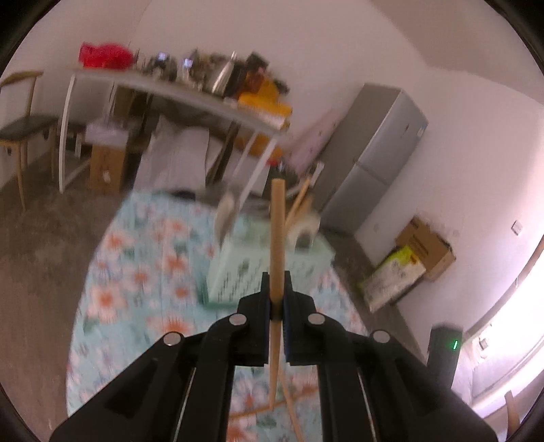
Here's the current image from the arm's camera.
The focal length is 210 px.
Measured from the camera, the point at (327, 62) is 61.9 inches away.
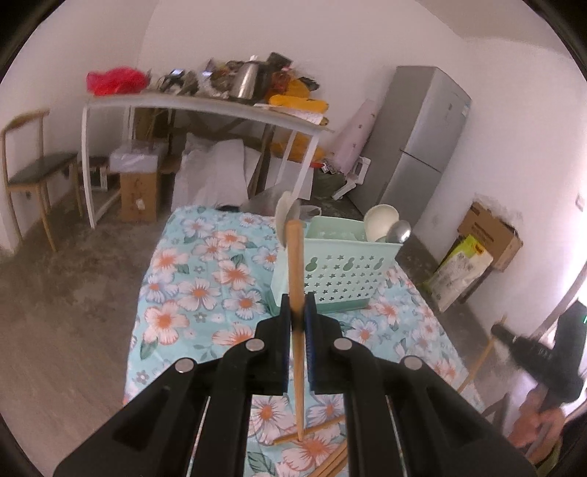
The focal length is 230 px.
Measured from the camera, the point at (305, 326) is 3.8 inches away.
